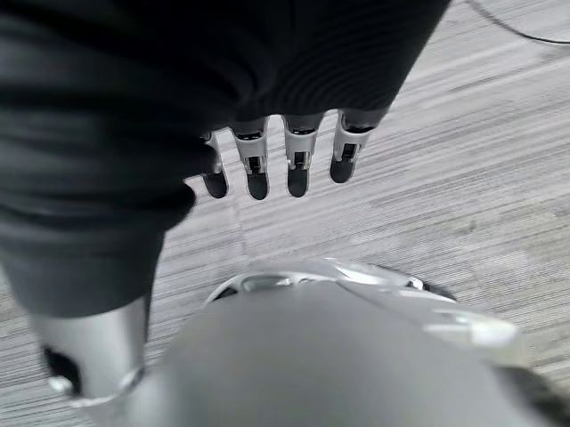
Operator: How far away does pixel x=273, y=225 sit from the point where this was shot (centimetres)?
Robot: About 70.6 centimetres from the camera.
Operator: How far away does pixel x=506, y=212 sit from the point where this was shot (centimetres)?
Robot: About 58.4 centimetres from the camera.
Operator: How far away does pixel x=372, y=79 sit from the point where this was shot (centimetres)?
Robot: About 7.9 centimetres from the camera.
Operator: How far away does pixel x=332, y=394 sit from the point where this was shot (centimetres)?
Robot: About 14.2 centimetres from the camera.
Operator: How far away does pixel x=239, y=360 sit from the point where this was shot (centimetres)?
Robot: About 12.3 centimetres from the camera.
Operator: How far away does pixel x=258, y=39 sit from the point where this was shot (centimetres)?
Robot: About 5.0 centimetres from the camera.
